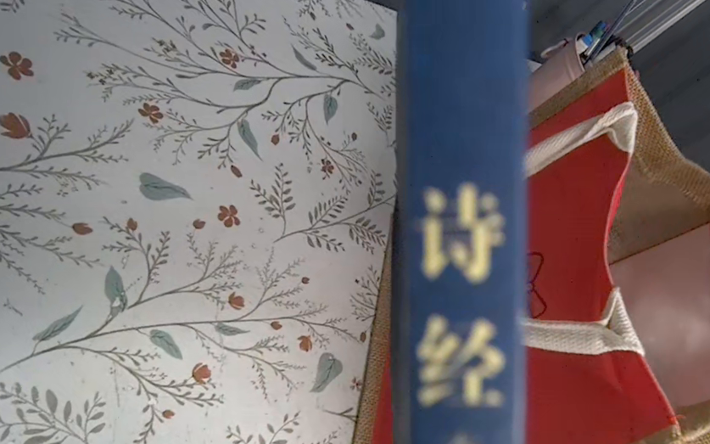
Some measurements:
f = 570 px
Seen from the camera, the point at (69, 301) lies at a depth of 35.1 cm.
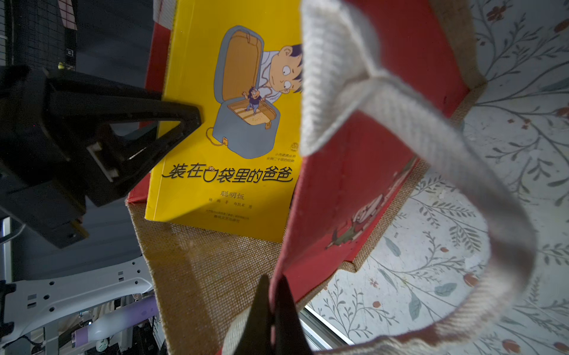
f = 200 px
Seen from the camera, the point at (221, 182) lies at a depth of 19.1 cm.
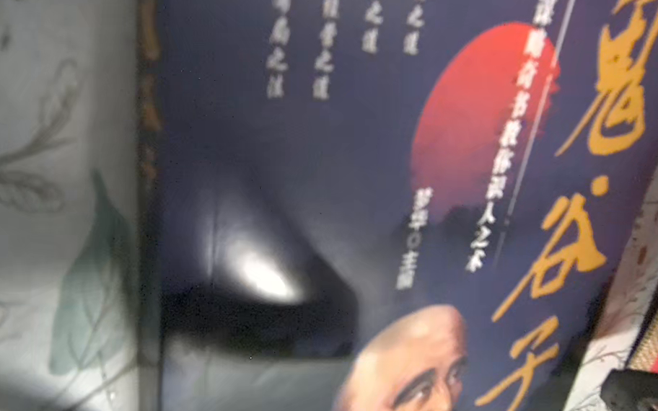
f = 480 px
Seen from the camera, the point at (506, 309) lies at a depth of 12.3 cm.
